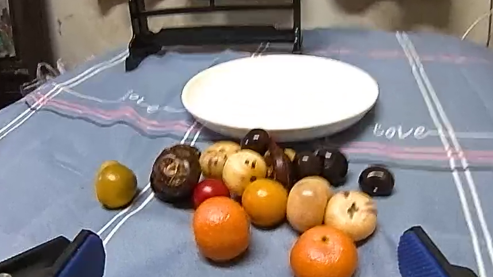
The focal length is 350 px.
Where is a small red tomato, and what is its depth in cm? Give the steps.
Location: (211, 187)
Edges: (192, 196), (225, 185)
Size in pixels = sqrt((225 - 192)**2 + (196 - 185)**2) = 35 px
Actual size ~ 2.9 cm
Distance = focal length * actual size / size in pixels = 350 * 2.9 / 35 = 29.0 cm
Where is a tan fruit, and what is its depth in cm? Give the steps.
Location: (307, 202)
Edges: (299, 231), (315, 176)
Size in pixels = sqrt((315 - 299)**2 + (231 - 176)**2) = 57 px
Actual size ~ 4.3 cm
Distance = focal length * actual size / size in pixels = 350 * 4.3 / 57 = 26.4 cm
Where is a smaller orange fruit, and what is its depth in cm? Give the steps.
Location: (220, 223)
Edges: (220, 196), (220, 261)
Size in pixels = 261 - 196 = 65 px
Actual size ~ 4.6 cm
Distance = focal length * actual size / size in pixels = 350 * 4.6 / 65 = 24.8 cm
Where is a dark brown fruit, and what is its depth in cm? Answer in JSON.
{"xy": [377, 179], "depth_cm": 29.2}
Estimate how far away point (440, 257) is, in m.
0.084
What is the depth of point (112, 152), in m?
0.390
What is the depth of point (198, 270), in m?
0.234
